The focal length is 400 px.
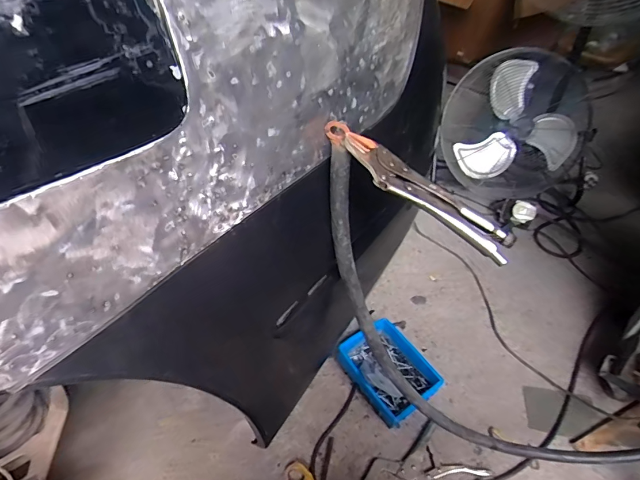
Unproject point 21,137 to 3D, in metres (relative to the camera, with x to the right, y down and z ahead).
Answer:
(-0.168, -0.058, 0.226)

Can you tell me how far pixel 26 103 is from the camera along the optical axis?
0.225m

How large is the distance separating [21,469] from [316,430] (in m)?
0.587

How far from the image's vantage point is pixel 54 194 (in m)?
0.244

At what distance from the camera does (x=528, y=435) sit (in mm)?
976

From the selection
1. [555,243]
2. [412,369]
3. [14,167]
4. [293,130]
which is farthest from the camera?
[555,243]

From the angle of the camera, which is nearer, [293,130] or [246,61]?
[246,61]

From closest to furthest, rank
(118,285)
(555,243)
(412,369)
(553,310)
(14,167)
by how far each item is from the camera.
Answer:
1. (14,167)
2. (118,285)
3. (412,369)
4. (553,310)
5. (555,243)

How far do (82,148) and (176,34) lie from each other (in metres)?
0.105

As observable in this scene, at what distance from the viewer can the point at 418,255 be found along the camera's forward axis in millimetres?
1452

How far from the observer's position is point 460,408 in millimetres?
1024

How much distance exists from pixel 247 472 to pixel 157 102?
87.0cm

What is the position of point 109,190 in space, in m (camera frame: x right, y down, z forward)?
(-0.140, -0.033, 0.268)

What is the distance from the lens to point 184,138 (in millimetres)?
303

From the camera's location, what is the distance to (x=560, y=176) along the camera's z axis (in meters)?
1.971

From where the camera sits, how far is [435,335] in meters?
1.196

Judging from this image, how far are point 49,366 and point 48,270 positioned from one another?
69 mm

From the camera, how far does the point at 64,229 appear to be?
0.252 m

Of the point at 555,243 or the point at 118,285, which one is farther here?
the point at 555,243

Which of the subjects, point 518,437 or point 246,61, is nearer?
point 246,61

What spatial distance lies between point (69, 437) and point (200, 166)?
0.919 meters

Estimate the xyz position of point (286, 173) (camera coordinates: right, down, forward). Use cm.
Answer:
(-3.4, -6.7, 40.8)

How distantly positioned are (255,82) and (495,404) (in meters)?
1.029
